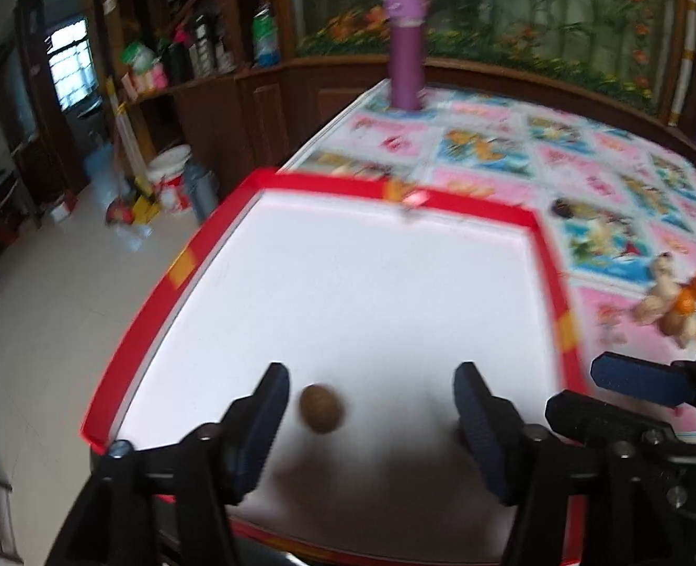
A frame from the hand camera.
the point at (153, 69) distance from lens (centimeters) ... 116.4
estimated depth of the point at (164, 159) (centimeters) ... 155.7
the point at (320, 65) to the point at (544, 359) dist (centimeters) ... 141.2
the point at (384, 346) distance from lens (centimeters) ... 18.4
farthest of the point at (320, 65) and the point at (335, 563) ... point at (320, 65)
3D distance between the point at (153, 69) and the point at (462, 480) (centimeters) ... 192.1
the point at (462, 480) or the point at (544, 359) nearer camera ... point at (462, 480)
